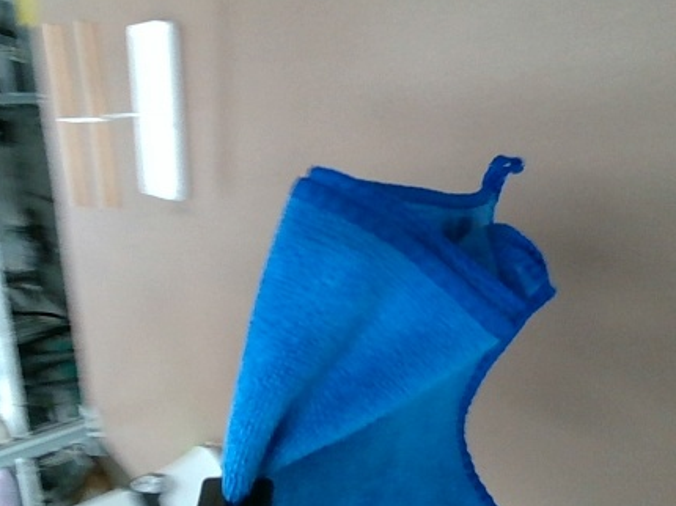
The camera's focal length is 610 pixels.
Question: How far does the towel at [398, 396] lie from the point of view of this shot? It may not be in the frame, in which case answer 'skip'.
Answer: 15.1 centimetres

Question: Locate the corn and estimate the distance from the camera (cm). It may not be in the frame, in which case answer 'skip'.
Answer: skip

